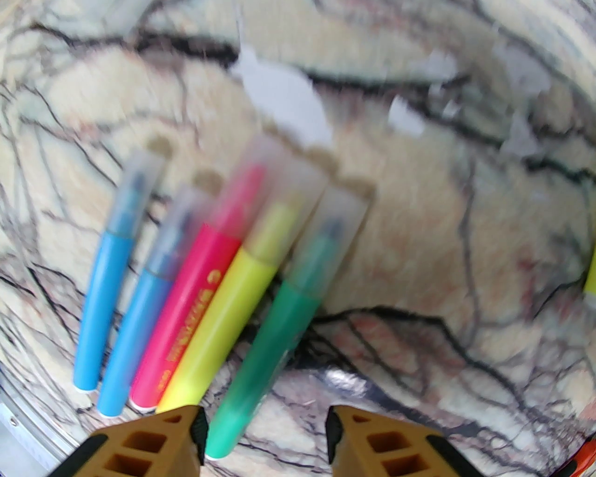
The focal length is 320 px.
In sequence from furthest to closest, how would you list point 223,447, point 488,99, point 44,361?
point 44,361
point 223,447
point 488,99

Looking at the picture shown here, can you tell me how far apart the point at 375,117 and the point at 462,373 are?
0.364 ft

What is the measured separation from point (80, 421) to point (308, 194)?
0.205 metres

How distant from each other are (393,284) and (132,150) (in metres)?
0.118

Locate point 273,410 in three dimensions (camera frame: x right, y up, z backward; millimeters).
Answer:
(2, -74, -123)

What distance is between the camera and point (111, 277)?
0.119m

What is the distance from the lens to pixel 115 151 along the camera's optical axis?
4.86 inches

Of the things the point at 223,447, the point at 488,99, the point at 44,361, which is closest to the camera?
the point at 488,99

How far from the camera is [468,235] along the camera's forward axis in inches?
3.91

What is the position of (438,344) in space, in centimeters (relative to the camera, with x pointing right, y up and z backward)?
(6.8, -4.1, -10.6)

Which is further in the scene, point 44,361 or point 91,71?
point 44,361

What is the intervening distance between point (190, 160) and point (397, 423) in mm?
116

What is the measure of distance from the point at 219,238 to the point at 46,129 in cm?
12.7

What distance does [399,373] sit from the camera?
11.1 cm

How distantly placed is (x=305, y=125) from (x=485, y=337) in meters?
0.113

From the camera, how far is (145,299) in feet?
0.371

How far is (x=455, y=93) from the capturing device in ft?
0.306

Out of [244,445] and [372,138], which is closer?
[372,138]

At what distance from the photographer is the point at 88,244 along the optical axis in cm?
13.2

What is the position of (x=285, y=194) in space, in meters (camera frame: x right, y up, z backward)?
(0.006, 0.016, -0.108)

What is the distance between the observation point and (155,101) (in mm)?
117

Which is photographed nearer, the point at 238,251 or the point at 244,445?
the point at 238,251

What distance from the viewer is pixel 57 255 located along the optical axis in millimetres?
138
